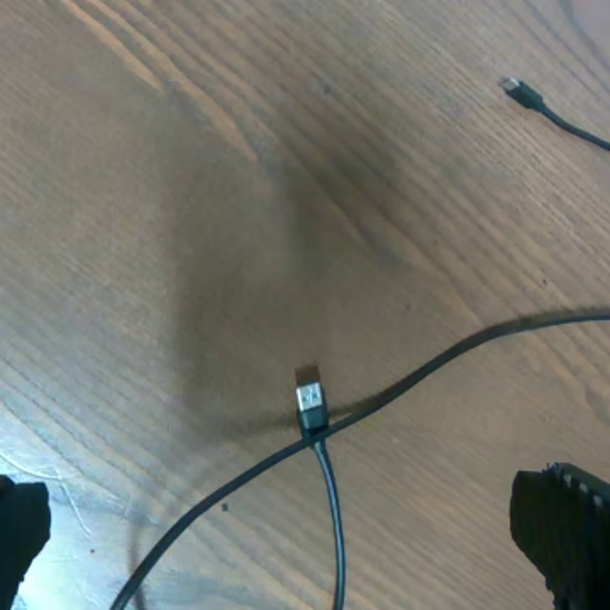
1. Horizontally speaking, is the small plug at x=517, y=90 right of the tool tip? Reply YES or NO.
YES
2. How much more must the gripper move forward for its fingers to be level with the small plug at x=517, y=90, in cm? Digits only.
30.7
